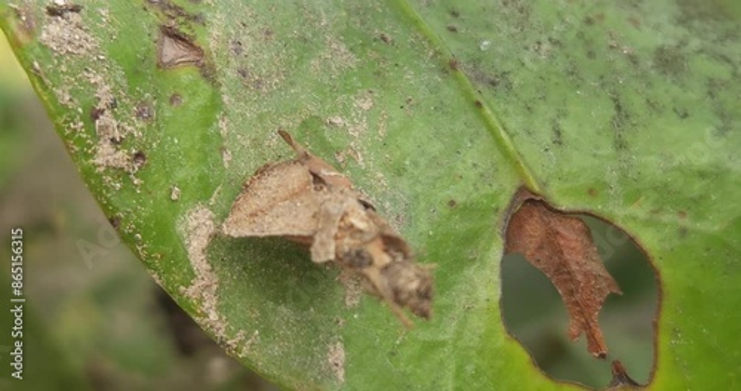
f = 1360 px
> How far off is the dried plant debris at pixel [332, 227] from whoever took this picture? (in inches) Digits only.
5.7
